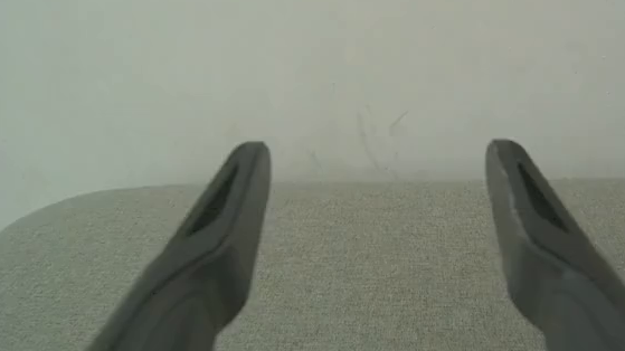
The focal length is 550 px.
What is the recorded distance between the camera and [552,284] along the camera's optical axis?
0.074 meters

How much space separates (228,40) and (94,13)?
0.449ft

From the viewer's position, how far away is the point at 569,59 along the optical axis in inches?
19.19

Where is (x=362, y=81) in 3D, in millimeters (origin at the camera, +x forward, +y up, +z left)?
(548, 94, -50)

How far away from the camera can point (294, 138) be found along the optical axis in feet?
1.991

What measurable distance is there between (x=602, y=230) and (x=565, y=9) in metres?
0.228

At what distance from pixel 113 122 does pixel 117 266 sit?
272 mm

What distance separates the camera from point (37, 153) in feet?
2.280

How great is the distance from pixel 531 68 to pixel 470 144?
0.346 ft

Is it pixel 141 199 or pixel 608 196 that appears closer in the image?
pixel 608 196

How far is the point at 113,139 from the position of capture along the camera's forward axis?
0.659 metres

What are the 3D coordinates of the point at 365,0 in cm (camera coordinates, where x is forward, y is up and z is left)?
(49.4, 16.2, -4.7)

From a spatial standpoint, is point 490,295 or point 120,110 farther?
point 120,110

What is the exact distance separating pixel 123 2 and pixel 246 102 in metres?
0.155

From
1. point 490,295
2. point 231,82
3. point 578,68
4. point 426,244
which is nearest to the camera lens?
point 490,295

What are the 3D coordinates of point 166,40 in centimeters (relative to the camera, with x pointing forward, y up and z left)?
(56.7, 13.6, 14.8)

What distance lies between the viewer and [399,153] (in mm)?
589

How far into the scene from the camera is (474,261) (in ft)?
1.126

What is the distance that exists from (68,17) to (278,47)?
0.216 metres

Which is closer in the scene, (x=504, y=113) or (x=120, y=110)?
(x=504, y=113)

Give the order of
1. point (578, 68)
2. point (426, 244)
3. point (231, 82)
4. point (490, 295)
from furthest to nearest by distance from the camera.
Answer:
point (231, 82), point (578, 68), point (426, 244), point (490, 295)

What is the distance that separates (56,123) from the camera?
663 millimetres

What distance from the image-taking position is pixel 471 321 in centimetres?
30.0
